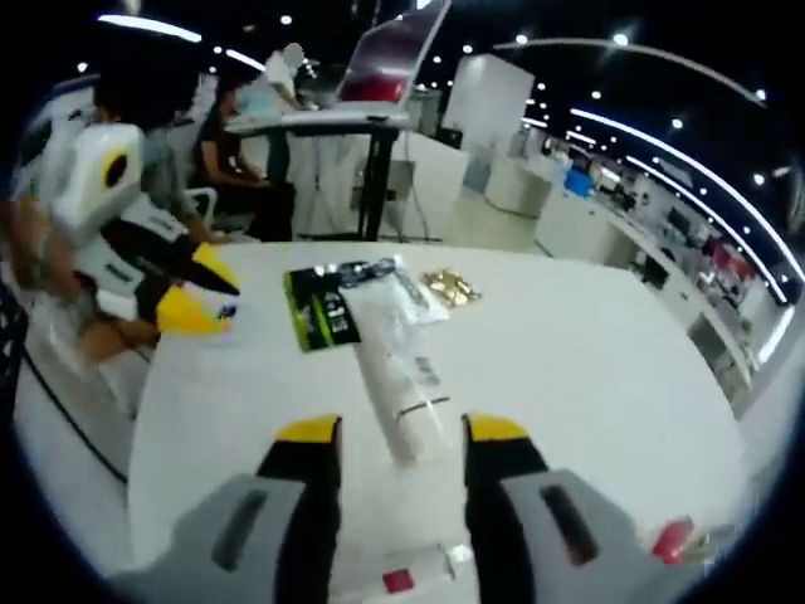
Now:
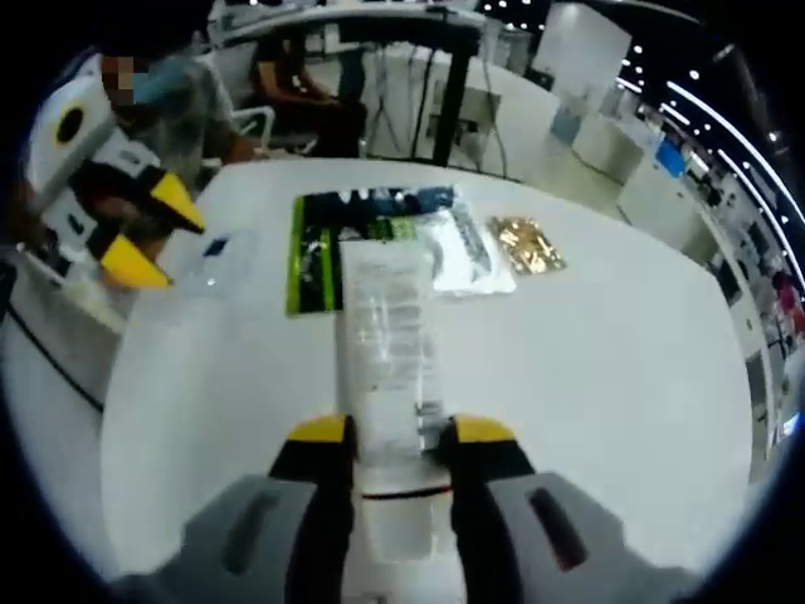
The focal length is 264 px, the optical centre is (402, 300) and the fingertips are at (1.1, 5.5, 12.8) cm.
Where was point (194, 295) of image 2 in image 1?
[213, 346]
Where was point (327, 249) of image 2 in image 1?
[319, 307]
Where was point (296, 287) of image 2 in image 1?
[302, 334]
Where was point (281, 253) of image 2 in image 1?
[282, 313]
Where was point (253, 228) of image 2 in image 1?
[254, 297]
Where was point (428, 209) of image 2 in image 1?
[380, 275]
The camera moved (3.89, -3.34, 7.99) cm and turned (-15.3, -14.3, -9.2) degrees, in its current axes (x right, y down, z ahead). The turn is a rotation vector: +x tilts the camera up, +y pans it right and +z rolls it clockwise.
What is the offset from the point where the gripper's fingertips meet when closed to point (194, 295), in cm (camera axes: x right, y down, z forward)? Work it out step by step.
In image 1: (213, 346)
Lens distortion: too large to triangulate
Depth by eye ≈ 15.0 cm
Right of the camera ≈ -15.4 cm
Down from the camera ≈ -0.4 cm
From the fingertips = (right, down, depth) − fingertips = (-15.4, -0.4, 15.0) − (1.1, 5.5, 12.8) = (-16.5, -5.9, 2.2) cm
Would closing now pinch that exact spot? no
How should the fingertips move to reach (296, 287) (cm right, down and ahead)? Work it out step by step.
In image 1: (302, 334)
Lens distortion: small
Corrected for the turn = (302, 334) rotated by (15.3, 14.3, 9.2) degrees = (373, 253)
Disparity in x = 373 − 296 = 77 px
Pixels from centre = 373 − 402 = -29 px
Depth = (focal length × move right − pixels from centre × move ahead) / disparity = (264 × 3.89 − (-29) × 7.99) / 77 = (1026.96 − (-231.71)) / 77 = 1258.67 / 77 = 16.3 cm
Right of the camera ≈ -7.0 cm
Down from the camera ≈ -0.9 cm
From the fingertips = (right, down, depth) − fingertips = (-7.0, -0.9, 16.3) − (1.1, 5.5, 12.8) = (-8.1, -6.4, 3.5) cm
Would closing now pinch that exact spot? no
